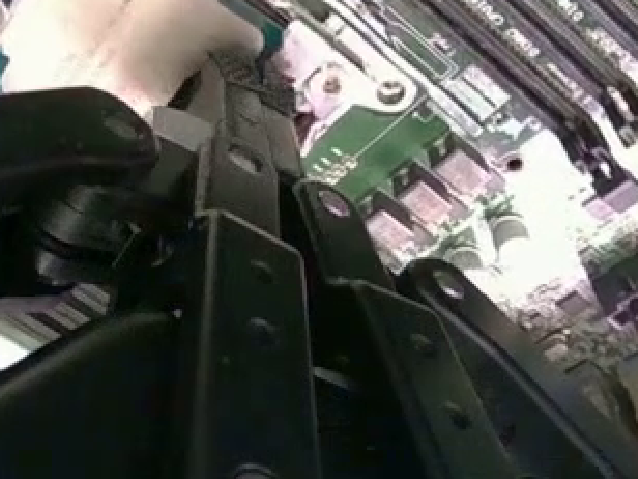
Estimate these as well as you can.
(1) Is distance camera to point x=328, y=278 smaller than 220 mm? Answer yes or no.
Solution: yes
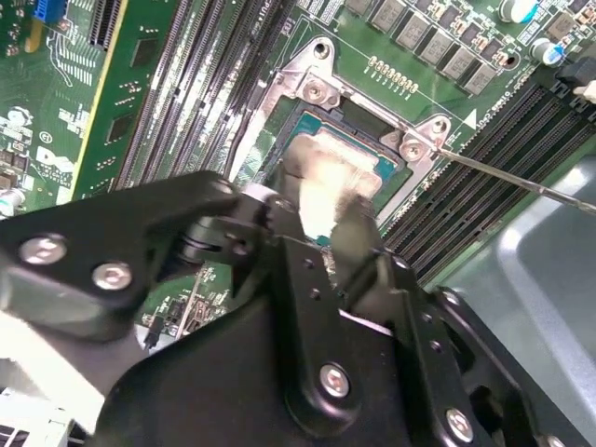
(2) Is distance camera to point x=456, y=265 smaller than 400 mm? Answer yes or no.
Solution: yes
